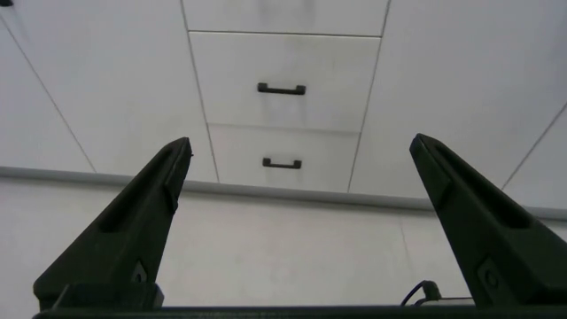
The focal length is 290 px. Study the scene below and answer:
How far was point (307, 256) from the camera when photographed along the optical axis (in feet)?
2.530

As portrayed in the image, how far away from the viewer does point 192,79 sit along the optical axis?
0.621 metres

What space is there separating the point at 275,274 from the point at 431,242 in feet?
1.444

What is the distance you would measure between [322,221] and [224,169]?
0.320 metres

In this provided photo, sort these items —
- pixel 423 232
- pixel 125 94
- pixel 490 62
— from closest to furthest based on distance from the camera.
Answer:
pixel 490 62 → pixel 125 94 → pixel 423 232

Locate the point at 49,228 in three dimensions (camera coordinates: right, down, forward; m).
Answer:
(-0.687, 0.188, 0.835)

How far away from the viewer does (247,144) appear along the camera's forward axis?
2.357ft

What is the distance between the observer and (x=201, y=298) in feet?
2.292

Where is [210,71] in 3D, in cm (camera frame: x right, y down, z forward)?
(-15.5, -19.3, 60.4)

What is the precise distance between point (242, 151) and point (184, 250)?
31.5 centimetres

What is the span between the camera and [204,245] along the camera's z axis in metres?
0.794

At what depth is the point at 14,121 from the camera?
76.7 centimetres

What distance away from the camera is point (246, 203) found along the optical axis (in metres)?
0.891

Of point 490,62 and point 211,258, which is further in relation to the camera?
point 211,258

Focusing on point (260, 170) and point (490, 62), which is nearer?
point (490, 62)

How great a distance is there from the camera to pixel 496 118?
0.610 meters

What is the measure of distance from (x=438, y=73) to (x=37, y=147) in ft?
3.445
